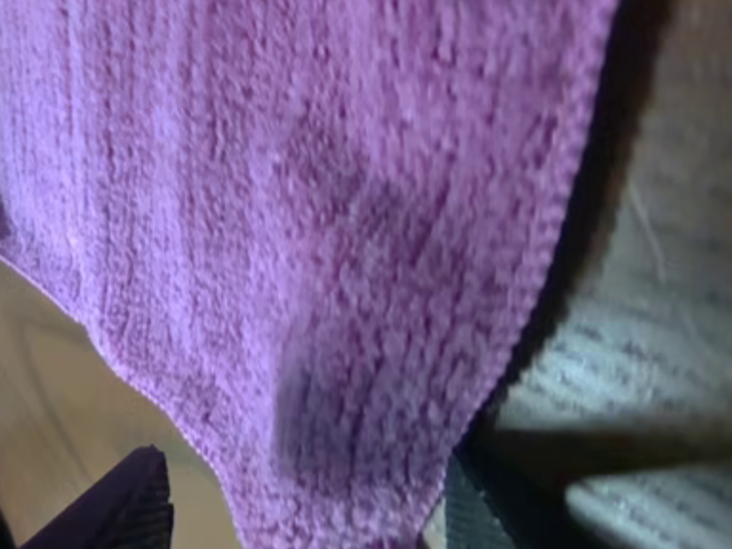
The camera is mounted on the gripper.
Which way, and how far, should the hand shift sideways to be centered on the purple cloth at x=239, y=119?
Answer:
left 12 millimeters
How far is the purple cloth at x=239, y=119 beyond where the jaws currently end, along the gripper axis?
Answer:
40 millimeters
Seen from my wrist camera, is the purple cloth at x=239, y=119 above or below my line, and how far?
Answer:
up 49 millimeters
